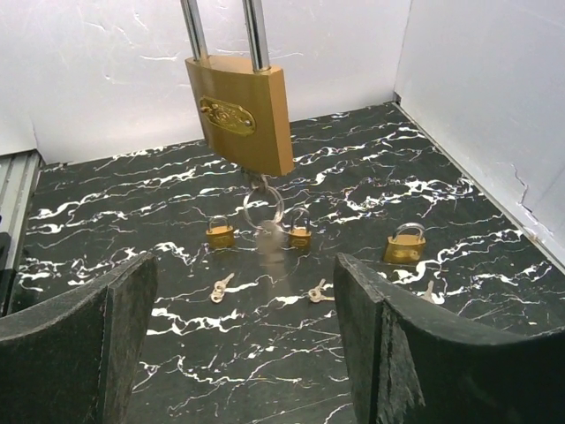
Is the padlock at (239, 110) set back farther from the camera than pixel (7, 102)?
No
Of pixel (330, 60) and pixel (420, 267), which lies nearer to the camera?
Pixel (420, 267)
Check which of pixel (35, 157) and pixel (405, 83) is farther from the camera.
Pixel (405, 83)
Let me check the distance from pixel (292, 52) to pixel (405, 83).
252 mm
